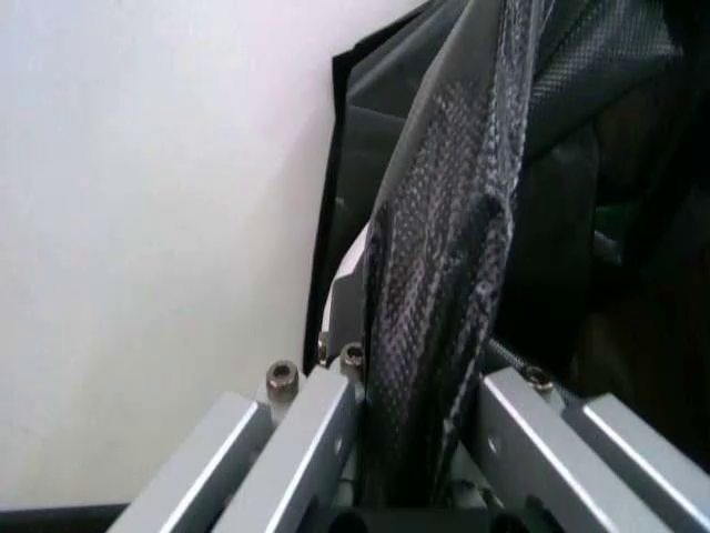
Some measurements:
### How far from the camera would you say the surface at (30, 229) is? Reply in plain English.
The z-distance from the camera to the surface at (30, 229) is 0.305 m.

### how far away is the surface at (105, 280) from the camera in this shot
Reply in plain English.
The distance from the camera to the surface at (105, 280) is 0.335 m.

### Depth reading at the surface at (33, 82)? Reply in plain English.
The surface at (33, 82) has a depth from the camera of 0.275 m.

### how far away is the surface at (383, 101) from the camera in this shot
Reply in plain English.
From the lens, the surface at (383, 101) is about 0.315 m away.

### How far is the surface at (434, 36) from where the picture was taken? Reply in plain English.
In camera coordinates, the surface at (434, 36) has a depth of 0.311 m.

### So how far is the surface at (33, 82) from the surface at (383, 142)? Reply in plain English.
distance from the surface at (33, 82) to the surface at (383, 142) is roughly 0.280 m

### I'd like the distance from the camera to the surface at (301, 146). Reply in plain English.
The distance between the lens and the surface at (301, 146) is 0.344 m.

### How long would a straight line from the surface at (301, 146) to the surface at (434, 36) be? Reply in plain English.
From the surface at (301, 146) to the surface at (434, 36) it is 0.140 m.

